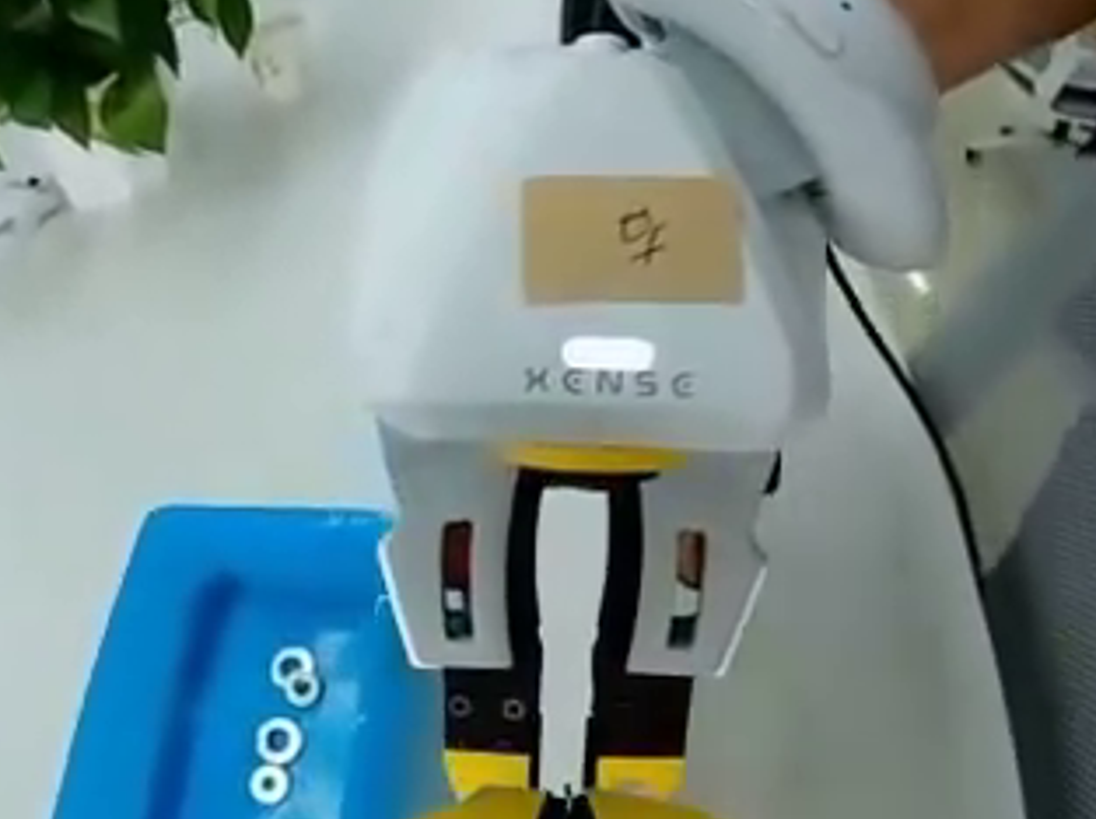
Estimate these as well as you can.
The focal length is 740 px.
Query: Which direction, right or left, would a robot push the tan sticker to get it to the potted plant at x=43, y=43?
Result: Left
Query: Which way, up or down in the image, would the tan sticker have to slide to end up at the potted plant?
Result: Up
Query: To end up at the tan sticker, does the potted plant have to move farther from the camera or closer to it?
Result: Closer
